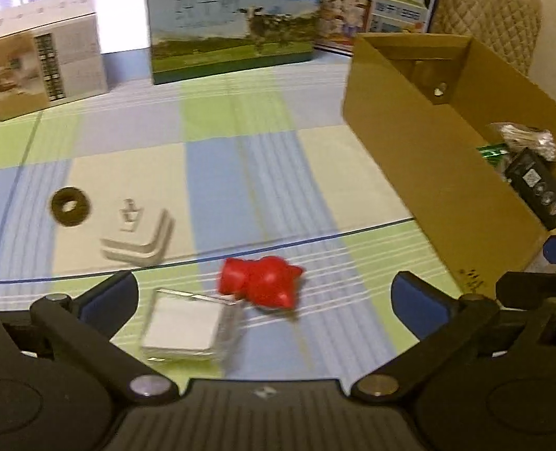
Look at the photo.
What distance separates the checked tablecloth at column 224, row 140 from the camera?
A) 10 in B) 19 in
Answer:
B) 19 in
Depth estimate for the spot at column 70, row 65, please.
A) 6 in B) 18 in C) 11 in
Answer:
B) 18 in
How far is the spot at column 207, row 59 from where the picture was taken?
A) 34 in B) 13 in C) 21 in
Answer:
C) 21 in
